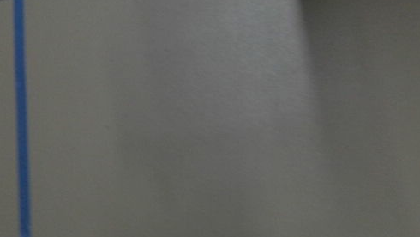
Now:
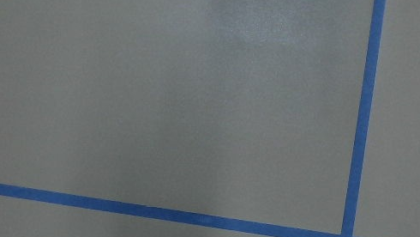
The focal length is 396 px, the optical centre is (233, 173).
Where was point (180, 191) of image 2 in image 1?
out of view
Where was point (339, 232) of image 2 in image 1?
out of view
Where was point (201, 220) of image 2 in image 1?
out of view
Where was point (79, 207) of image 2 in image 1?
out of view
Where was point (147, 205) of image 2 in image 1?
out of view
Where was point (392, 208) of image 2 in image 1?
out of view
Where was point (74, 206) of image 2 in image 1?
out of view
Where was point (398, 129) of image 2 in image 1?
out of view
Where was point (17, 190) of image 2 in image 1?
out of view
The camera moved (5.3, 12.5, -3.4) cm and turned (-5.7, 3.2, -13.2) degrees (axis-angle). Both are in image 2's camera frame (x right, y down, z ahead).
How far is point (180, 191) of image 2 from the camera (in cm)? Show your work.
In image 1: out of view, so can't triangulate
Estimated depth ~ 34.1 cm
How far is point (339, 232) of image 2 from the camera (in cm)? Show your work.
In image 1: out of view, so can't triangulate
Estimated depth ~ 33.9 cm
